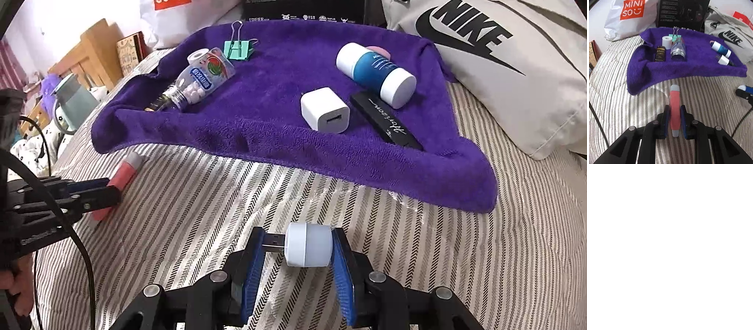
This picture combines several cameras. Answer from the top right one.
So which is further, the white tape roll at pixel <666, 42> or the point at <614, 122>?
Probably the white tape roll at pixel <666, 42>.
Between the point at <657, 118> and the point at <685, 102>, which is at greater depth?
The farther one is the point at <685, 102>.
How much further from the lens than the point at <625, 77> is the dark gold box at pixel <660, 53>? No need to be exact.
Roughly 1 in.
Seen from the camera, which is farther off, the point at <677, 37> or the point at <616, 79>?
The point at <677, 37> is further away.
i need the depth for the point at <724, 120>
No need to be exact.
It's roughly 5 in from the lens.
